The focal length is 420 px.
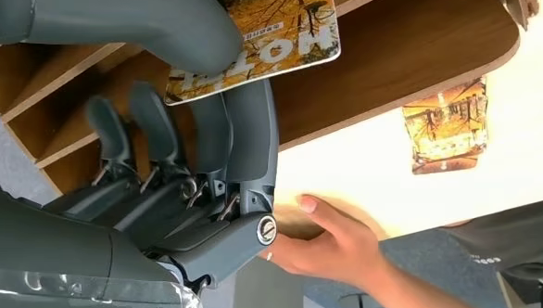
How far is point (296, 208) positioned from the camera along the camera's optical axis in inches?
17.47

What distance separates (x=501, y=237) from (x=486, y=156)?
1.445ft

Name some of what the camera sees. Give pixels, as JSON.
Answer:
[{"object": "card", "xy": [270, 24]}]

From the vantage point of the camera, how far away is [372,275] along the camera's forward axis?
1.456 feet

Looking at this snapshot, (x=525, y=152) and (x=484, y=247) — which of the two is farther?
(x=484, y=247)

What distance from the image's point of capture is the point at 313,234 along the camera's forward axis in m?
0.481

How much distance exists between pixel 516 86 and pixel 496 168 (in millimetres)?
99

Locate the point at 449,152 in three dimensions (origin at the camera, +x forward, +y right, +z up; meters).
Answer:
(0.363, 0.151, 0.001)

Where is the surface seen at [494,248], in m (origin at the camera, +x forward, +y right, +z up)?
(0.758, 0.391, -0.166)

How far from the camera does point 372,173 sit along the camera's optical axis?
394mm

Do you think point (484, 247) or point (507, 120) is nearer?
point (507, 120)

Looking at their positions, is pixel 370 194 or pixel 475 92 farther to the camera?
pixel 370 194

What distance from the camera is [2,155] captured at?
1.529m

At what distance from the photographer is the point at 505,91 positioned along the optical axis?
0.315 metres

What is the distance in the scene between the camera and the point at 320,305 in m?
2.475

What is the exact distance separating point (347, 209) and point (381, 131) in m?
0.124

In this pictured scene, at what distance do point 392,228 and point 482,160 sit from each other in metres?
0.134

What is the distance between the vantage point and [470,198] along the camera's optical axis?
422mm
